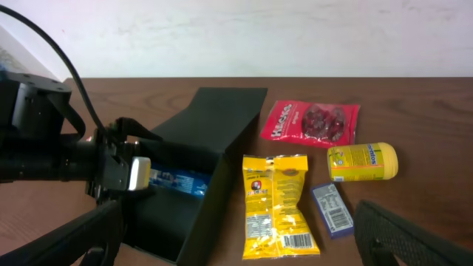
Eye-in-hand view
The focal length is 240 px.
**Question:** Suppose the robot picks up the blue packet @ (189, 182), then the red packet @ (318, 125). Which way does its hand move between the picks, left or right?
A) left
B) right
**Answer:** B

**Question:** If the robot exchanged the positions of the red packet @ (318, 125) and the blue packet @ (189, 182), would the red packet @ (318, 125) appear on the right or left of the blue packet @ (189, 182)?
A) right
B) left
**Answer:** B

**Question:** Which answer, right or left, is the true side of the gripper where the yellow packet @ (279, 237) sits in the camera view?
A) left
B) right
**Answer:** B

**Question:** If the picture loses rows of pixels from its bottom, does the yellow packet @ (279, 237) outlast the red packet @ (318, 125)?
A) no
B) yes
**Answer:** A

